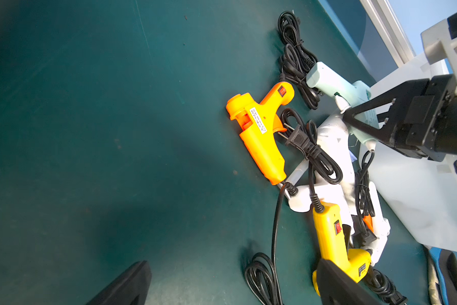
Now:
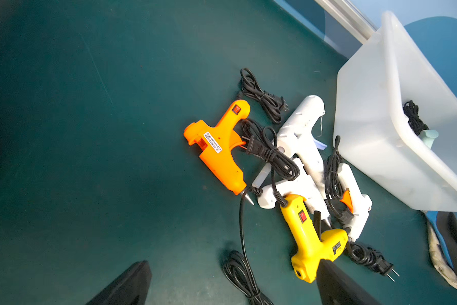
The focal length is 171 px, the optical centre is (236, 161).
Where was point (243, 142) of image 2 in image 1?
[284, 129]
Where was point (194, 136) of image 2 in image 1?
[240, 109]
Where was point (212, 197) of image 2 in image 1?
[241, 185]
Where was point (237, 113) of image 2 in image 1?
[282, 95]
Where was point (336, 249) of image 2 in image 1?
[361, 271]
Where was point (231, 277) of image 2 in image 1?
[254, 284]
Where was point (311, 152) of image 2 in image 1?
[345, 161]
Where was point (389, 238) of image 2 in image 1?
[397, 268]
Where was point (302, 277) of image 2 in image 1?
hidden
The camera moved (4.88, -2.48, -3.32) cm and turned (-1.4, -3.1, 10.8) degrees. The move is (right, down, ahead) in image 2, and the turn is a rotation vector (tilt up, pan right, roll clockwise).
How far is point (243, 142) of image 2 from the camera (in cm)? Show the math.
Same point in image 1: (284, 129)
Lens distortion: small
Corrected for the turn = (284, 129) rotated by (1.4, 3.1, -10.8) degrees = (287, 115)
Disparity in x = 287 − 243 = 44 px
Pixels from centre = 287 − 236 = 51 px
Depth = (focal length × move right − pixels from centre × move ahead) / disparity = (171 × 4.88 − 51 × (-3.32)) / 44 = (834.48 − (-169.32)) / 44 = 1003.8 / 44 = 22.8 cm
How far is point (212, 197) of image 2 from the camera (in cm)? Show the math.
Same point in image 1: (241, 185)
Lens distortion: small
Corrected for the turn = (241, 185) rotated by (1.4, 3.1, -10.8) degrees = (254, 179)
Disparity in x = 254 − 212 = 42 px
Pixels from centre = 254 − 236 = 18 px
Depth = (focal length × move right − pixels from centre × move ahead) / disparity = (171 × 4.88 − 18 × (-3.32)) / 42 = (834.48 − (-59.76)) / 42 = 894.24 / 42 = 21.3 cm
